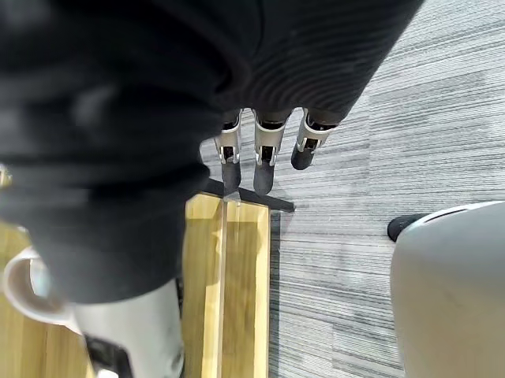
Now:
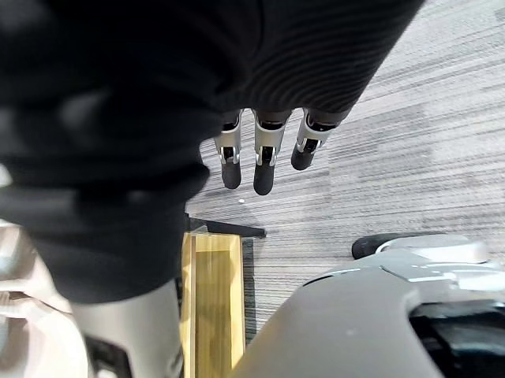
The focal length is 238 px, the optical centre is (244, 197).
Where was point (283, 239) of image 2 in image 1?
[313, 215]
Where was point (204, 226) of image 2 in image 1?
[237, 193]
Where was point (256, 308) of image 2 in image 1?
[280, 280]
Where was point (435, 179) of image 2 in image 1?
[490, 156]
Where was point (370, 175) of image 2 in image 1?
[416, 149]
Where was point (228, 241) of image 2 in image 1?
[256, 212]
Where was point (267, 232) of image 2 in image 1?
[296, 206]
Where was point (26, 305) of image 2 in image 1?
hidden
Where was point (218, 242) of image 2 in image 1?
[246, 213]
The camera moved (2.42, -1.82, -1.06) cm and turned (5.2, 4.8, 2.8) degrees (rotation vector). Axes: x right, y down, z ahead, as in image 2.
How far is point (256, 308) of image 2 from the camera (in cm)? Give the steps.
Match in image 1: (280, 280)
Lens distortion: small
Corrected for the turn = (280, 280) rotated by (-5.2, -4.8, -2.8) degrees = (265, 303)
Parallax in x = 265 - 256 = 9 px, too small to triangulate
Depth by eye ≈ 63.1 cm
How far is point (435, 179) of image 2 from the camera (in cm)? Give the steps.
Match in image 1: (490, 156)
Lens distortion: too large to triangulate
Depth by eye ≈ 47.0 cm
